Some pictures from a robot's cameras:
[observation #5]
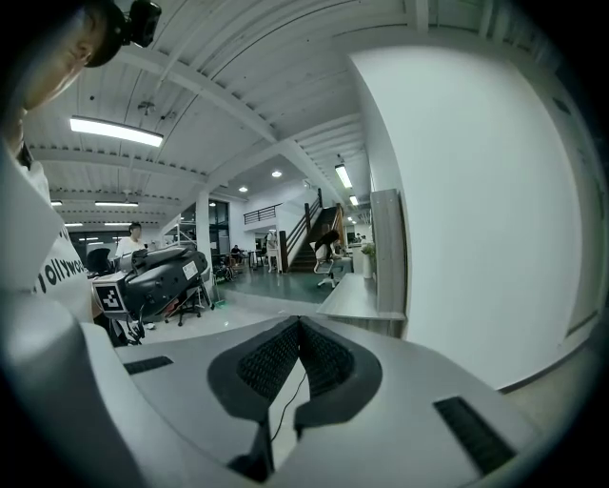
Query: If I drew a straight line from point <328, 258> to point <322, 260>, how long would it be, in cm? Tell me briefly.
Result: Estimated: 10 centimeters.
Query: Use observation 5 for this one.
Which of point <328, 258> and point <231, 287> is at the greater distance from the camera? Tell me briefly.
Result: Point <231, 287>, I'd say.
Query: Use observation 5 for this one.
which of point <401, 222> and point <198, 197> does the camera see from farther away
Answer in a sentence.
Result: The farther one is point <198, 197>.
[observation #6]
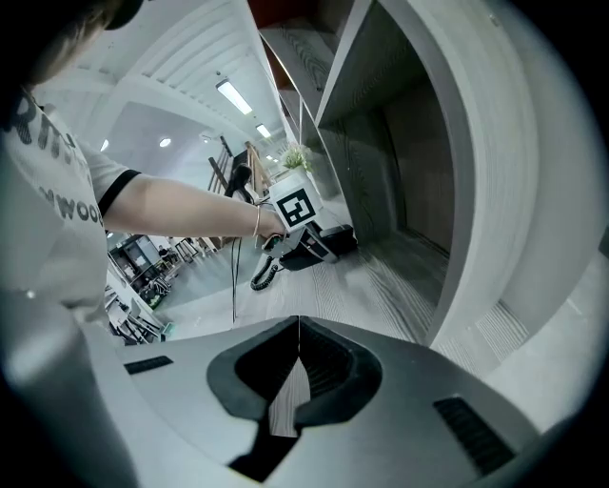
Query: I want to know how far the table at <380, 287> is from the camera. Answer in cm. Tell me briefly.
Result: Close to 21 centimeters.
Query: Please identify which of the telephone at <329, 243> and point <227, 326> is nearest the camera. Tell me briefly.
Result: Looks like the telephone at <329, 243>.
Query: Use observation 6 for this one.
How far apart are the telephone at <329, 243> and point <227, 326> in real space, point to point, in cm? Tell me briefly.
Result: 161 centimeters
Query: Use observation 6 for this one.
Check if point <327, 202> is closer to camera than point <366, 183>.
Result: No.
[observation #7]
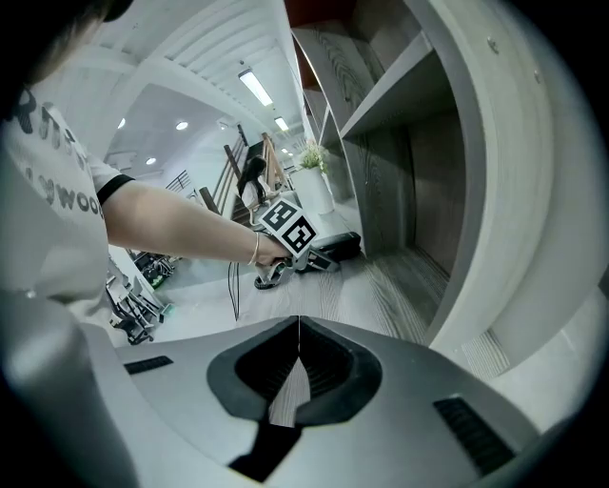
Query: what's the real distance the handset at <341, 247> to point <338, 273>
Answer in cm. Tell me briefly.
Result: Roughly 6 centimeters.
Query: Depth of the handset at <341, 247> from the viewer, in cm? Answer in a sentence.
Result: It's 34 centimeters away.
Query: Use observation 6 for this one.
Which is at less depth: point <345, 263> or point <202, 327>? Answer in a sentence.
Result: The nearer one is point <345, 263>.
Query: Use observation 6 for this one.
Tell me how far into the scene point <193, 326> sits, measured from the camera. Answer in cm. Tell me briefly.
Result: 155 centimeters, roughly.
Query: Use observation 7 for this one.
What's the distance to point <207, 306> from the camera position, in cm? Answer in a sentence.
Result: It's about 161 centimeters away.
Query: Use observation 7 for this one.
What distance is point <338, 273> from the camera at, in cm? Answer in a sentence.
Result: It's about 33 centimeters away.
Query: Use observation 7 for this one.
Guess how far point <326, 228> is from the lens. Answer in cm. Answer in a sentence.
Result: Its depth is about 58 centimeters.
